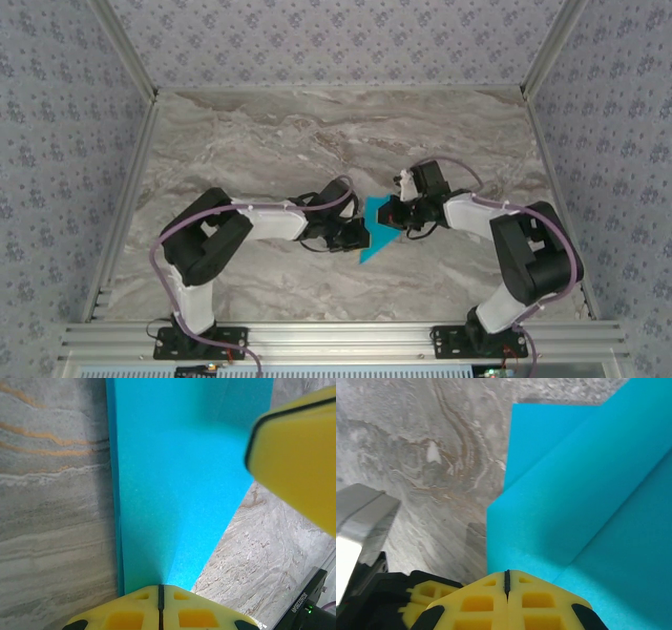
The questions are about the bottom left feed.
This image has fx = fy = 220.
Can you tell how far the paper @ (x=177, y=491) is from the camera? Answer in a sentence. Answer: I'd say 8.7 centimetres.
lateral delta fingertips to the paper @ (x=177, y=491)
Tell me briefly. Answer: Maybe 0.6 centimetres right.
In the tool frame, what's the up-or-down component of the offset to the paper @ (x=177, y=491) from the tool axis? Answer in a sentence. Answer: Move 4.2 centimetres up.
